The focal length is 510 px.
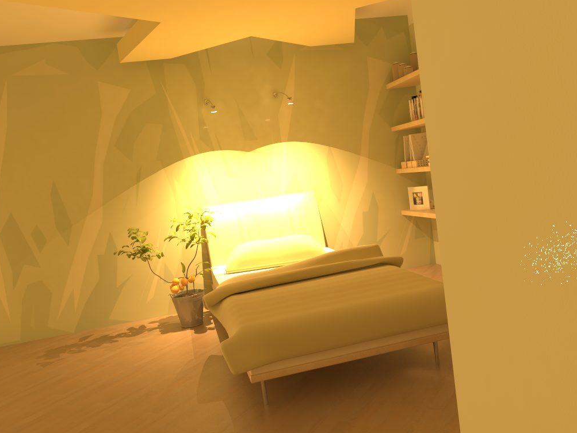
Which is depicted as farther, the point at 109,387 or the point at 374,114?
the point at 374,114

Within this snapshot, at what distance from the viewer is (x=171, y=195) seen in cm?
443

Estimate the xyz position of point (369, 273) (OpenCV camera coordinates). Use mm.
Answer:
(483, 341, 3056)

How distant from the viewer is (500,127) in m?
0.63

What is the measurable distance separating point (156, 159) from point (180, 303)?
128cm

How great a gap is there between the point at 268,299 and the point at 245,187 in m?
1.96

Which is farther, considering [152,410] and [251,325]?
[152,410]

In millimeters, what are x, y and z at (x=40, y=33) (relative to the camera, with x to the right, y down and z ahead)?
(-1899, -1401, 3909)

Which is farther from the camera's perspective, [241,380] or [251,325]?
[241,380]

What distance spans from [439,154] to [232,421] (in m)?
1.93

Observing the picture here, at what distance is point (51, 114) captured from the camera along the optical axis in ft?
13.7

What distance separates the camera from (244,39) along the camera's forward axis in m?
4.50

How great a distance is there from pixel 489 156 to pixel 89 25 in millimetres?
3916

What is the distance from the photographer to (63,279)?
14.0ft

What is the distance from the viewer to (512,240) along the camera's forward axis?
64 centimetres

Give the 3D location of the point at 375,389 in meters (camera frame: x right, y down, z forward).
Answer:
(0.42, 0.83, 2.45)

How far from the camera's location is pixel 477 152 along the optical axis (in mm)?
683

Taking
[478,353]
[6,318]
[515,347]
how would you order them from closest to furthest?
[515,347], [478,353], [6,318]

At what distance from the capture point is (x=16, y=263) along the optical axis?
4.18 metres

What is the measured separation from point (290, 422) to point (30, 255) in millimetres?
2958

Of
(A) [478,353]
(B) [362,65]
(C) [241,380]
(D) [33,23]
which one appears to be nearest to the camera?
(A) [478,353]

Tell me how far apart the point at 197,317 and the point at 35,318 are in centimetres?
142

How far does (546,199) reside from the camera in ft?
1.87
